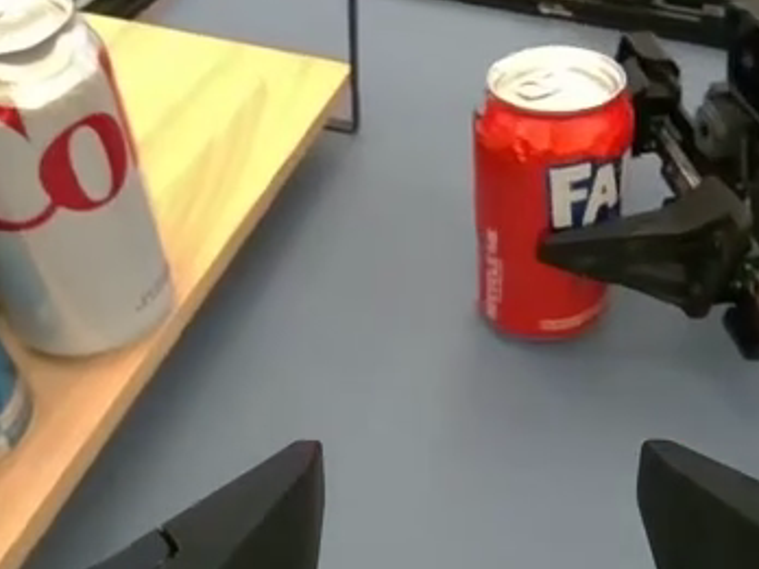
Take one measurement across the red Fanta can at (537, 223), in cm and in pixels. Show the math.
Real span: about 12.3 cm
Endpoints: (520, 334), (566, 47)
Apparent span = sqrt((566 - 520)^2 + (334 - 47)^2) = 291 px
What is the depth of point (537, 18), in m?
0.56
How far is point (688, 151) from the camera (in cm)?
31.5
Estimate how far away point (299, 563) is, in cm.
8.9
